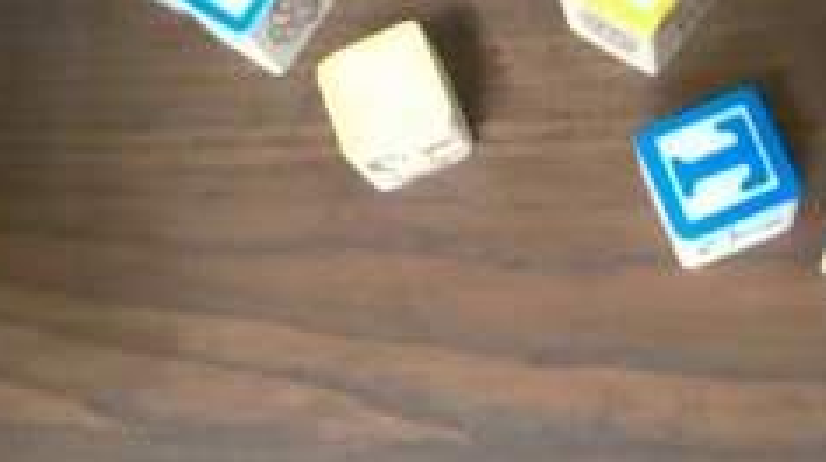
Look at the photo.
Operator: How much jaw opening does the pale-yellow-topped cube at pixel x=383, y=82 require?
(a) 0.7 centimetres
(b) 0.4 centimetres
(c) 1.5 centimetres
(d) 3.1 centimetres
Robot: d
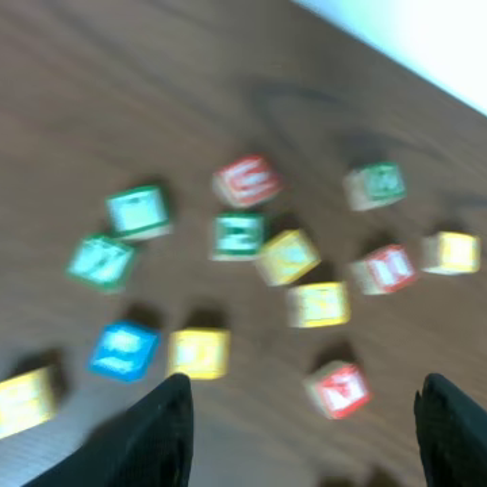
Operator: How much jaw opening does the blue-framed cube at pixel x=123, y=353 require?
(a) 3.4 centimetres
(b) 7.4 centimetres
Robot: a
